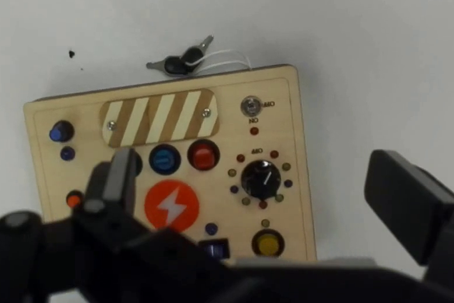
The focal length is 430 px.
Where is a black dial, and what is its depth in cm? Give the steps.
Pixel: (259, 176)
Endpoints: (243, 171), (279, 186)
Apparent size = sqrt((279 - 243)^2 + (186 - 171)^2) = 39 px
Real size: about 2.5 cm
Depth = focal length * real size / apparent size = 430 * 2.5 / 39 = 27.6 cm
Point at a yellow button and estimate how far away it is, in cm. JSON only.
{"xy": [268, 242], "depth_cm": 29.7}
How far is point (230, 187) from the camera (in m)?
0.298
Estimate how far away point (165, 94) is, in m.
0.296
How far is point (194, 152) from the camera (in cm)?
29.5
